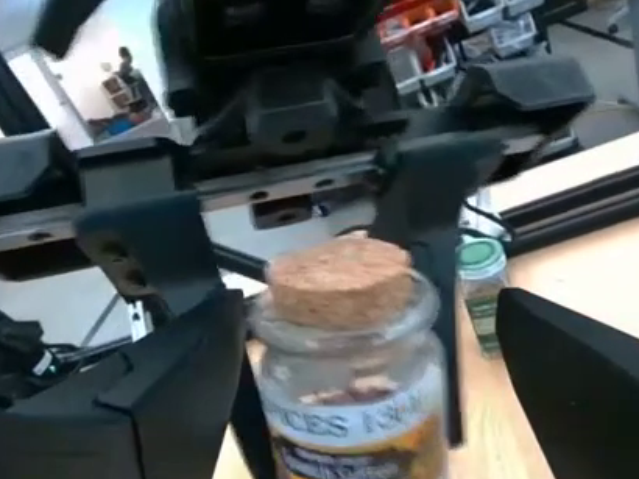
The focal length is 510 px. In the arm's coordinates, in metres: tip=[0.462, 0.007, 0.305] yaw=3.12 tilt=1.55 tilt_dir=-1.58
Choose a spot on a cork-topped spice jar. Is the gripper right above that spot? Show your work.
Cork-topped spice jar: pixel (343, 314)
Where the gripper would land: (369, 307)
Gap right in the picture ~ -0.003 m
Gap up in the picture ~ -0.013 m
Picture right, in the arm's axes = (cos(yaw), sin(yaw)) = (cos(3.12), sin(3.12)) = (-1.000, 0.022)
Picture up, in the arm's axes = (-sin(yaw), cos(yaw)) = (-0.022, -1.000)
Move = gap right * picture right + gap up * picture up = -0.003 * (-1.000, 0.022) + (-0.013) * (-0.022, -1.000) = (0.003, 0.013) m
Target = tip + move = (0.462, 0.007) + (0.003, 0.013) = (0.465, 0.020) m
Length of the move = sqrt(0.003**2 + 0.013**2) = 0.013 m
Lined up (within 0.02 m)? 0.013 < 0.02, so yes
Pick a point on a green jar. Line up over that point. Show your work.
Green jar: pixel (482, 259)
Where the gripper would land: (369, 307)
Gap right in the picture ~ 0.064 m
Gap up in the picture ~ 0.287 m
Picture right, in the arm's axes = (cos(yaw), sin(yaw)) = (cos(3.12), sin(3.12)) = (-1.000, 0.022)
Picture up, in the arm's axes = (-sin(yaw), cos(yaw)) = (-0.022, -1.000)
Move = gap right * picture right + gap up * picture up = 0.064 * (-1.000, 0.022) + 0.287 * (-0.022, -1.000) = (-0.070, -0.286) m
Target = tip + move = (0.462, 0.007) + (-0.070, -0.286) = (0.392, -0.279) m
Length of the move = sqrt((-0.070)**2 + (-0.286)**2) = 0.294 m
Lined up before the move (within 0.02 m)? 0.294 >= 0.02, so no
